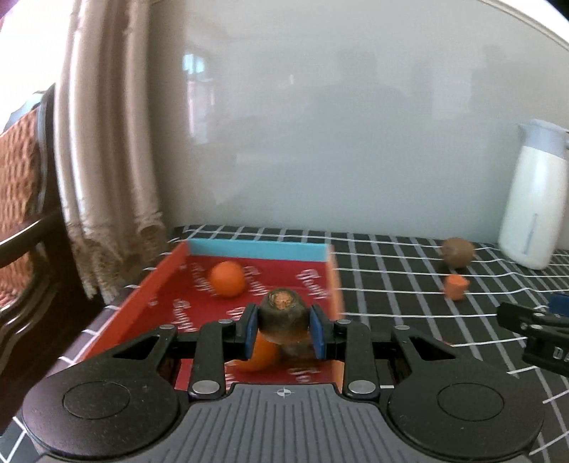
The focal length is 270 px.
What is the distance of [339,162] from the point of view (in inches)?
17.61

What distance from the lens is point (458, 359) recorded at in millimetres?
66

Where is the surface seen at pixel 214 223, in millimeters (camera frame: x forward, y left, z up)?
(534, 144, 47)

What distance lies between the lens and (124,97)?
0.38 m

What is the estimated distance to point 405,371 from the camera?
0.231ft

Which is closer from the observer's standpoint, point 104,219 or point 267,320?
point 267,320

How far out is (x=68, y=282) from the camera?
47.9cm

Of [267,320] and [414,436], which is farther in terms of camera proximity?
[267,320]

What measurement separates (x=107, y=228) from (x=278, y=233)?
329 millimetres

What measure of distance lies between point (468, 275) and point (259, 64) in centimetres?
49.3

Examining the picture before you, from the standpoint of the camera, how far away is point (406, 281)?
32.2cm

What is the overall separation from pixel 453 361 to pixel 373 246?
36.1 cm

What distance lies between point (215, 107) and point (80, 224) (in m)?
0.35

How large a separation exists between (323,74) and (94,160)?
437 mm

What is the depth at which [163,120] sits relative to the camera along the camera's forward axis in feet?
1.51

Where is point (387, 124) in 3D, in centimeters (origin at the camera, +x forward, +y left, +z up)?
(40.5, -17.8, 21.3)

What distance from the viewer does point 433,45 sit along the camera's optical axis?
0.32 metres

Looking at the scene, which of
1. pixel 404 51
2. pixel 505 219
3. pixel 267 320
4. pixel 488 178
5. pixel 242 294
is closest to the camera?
pixel 267 320

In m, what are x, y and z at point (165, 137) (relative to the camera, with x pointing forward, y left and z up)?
(0.476, 0.244, 0.223)

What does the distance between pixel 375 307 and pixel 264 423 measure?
253 mm

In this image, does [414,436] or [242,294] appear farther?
[242,294]

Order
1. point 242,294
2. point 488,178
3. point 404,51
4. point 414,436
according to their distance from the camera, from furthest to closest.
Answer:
1. point 488,178
2. point 404,51
3. point 242,294
4. point 414,436

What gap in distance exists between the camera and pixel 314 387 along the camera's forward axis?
0.06 m
